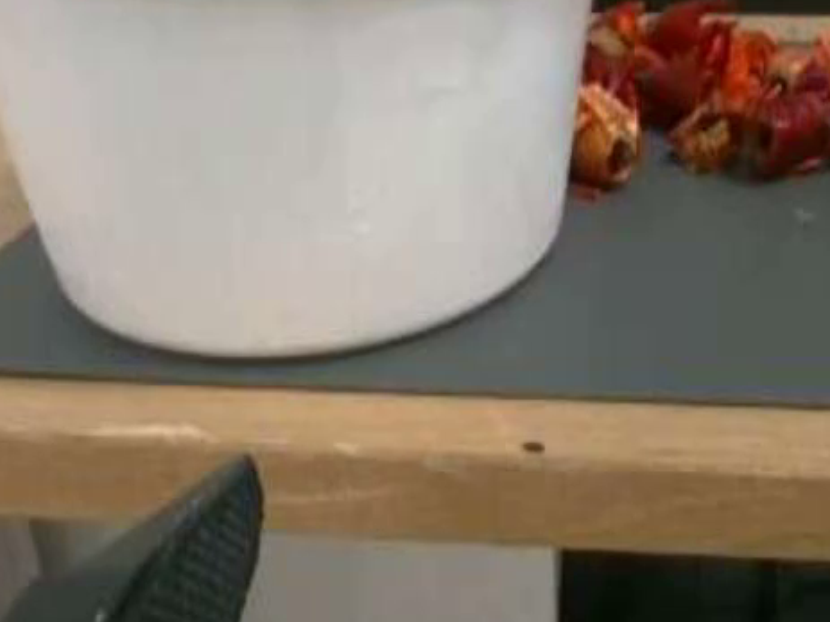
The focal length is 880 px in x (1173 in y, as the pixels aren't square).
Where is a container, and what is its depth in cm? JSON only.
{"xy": [285, 90], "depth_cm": 22.2}
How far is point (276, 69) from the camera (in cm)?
21.9
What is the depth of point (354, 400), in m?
0.25
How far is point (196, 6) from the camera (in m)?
0.21
